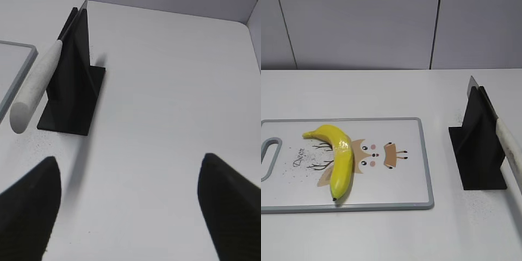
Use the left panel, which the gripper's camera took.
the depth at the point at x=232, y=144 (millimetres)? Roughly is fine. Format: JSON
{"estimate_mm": 419}

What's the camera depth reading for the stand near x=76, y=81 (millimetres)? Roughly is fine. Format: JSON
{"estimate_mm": 405}

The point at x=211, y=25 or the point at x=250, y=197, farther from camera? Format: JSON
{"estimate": "point at x=211, y=25"}

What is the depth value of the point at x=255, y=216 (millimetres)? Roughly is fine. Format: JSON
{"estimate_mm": 74}

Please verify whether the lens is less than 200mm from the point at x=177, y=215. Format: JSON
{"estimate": false}

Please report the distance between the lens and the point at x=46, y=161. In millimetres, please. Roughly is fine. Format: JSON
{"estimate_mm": 109}

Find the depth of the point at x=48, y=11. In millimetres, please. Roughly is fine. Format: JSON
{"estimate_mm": 586}

